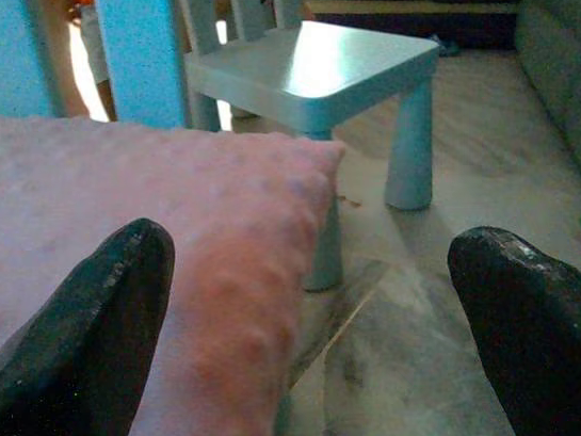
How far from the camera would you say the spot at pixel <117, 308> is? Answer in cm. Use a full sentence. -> The distance from the camera to the spot at pixel <117, 308> comes out to 6.9 centimetres.
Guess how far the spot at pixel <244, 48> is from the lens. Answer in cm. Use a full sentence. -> The picture puts the spot at pixel <244, 48> at a depth of 74.5 centimetres.
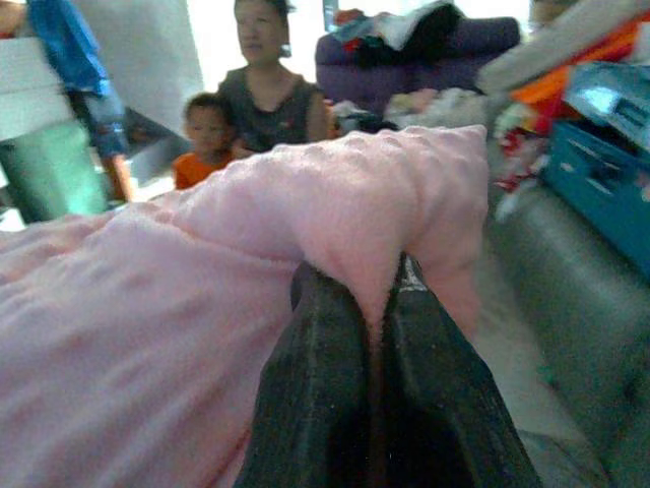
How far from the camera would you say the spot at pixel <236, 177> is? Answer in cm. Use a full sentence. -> The distance from the camera to the spot at pixel <236, 177> comes out to 11.8 centimetres.
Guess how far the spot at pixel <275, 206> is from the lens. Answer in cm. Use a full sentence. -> The picture puts the spot at pixel <275, 206> at a depth of 10.2 centimetres.
